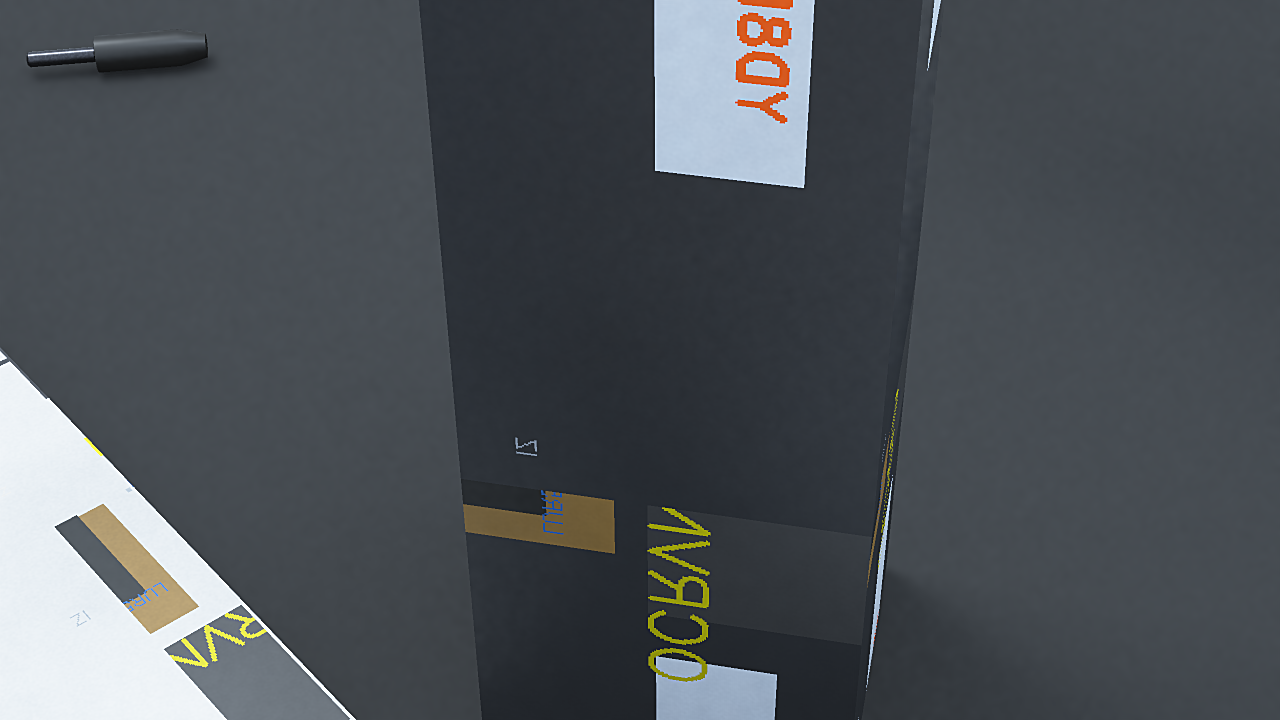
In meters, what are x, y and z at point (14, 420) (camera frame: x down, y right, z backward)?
(0.013, -0.130, -0.437)

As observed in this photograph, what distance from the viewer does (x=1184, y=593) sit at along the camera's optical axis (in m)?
0.415

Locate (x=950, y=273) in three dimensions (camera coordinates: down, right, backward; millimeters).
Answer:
(-20, 72, -491)

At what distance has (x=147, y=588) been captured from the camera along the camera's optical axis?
402mm

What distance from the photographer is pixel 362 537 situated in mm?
428

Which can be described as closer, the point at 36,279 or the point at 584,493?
the point at 584,493

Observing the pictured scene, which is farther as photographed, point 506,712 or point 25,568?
point 25,568

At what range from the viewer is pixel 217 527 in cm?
43.0

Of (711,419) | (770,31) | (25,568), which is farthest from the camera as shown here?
(25,568)

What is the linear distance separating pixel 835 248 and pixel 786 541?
5.9 cm

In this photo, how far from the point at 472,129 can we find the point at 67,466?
175 mm

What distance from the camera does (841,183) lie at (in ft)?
0.926

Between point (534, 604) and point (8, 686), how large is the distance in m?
0.105

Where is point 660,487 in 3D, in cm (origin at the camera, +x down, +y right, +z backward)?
(2.0, 0.3, -32.7)

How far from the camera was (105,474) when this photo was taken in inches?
16.74

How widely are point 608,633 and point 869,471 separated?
61mm

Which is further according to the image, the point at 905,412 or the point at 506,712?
the point at 905,412

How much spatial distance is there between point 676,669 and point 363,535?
98 mm

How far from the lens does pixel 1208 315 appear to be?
0.479 meters

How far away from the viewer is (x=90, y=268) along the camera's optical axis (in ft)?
1.621

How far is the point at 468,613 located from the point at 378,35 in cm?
21.2

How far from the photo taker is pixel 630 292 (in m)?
0.302

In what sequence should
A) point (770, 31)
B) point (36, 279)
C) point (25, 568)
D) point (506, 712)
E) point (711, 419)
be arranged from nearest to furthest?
point (770, 31) < point (711, 419) < point (506, 712) < point (25, 568) < point (36, 279)
